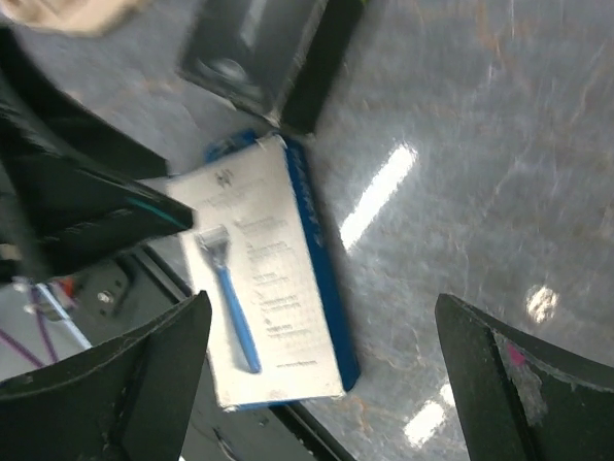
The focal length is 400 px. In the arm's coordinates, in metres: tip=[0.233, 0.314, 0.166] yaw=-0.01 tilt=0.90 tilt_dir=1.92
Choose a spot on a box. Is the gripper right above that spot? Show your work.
Box: at (250, 196)
Where the gripper would land: (410, 269)
Error right in the image ≈ -0.112 m
Error up in the image ≈ 0.054 m
Image right, in the arm's axes = (cos(yaw), sin(yaw)) = (cos(-0.01), sin(-0.01)) = (1.000, -0.010)
Image up, in the arm's axes = (-sin(yaw), cos(yaw)) = (0.010, 1.000)
Move = error right × image right + error up × image up = -0.112 × (1.000, -0.010) + 0.054 × (0.010, 1.000) = (-0.111, 0.055) m
New position = tip + move = (0.233, 0.314) + (-0.111, 0.055) = (0.122, 0.369) m
Distance to move = √((-0.111)² + 0.055²) = 0.124 m
Lined up (within 0.02 m)? 0.124 ≥ 0.02, so no
